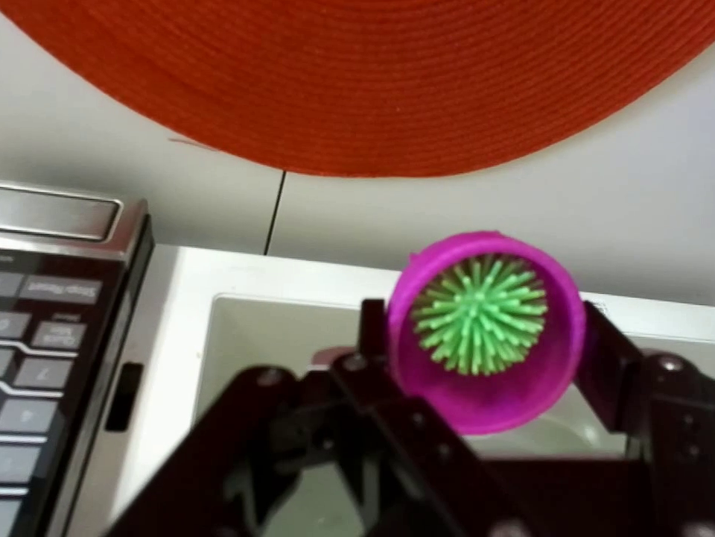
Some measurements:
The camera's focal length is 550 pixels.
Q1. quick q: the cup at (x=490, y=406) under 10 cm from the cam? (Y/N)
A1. N

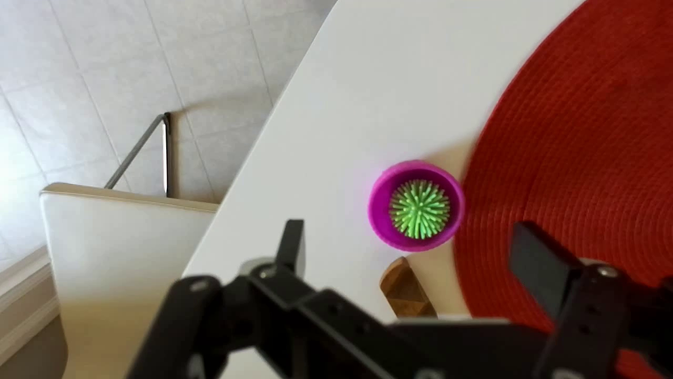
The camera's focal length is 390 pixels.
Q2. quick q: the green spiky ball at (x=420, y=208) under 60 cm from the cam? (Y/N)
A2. Y

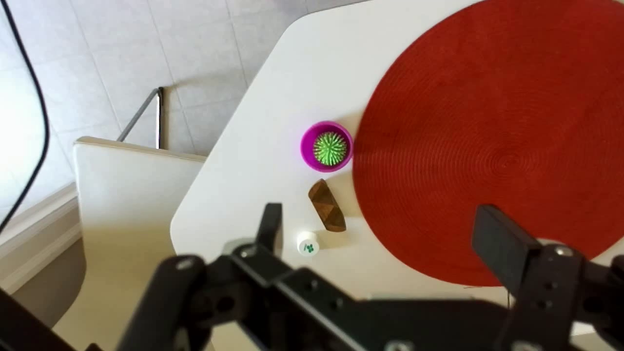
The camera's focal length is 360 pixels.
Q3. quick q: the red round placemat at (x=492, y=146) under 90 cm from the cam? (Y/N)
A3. Y

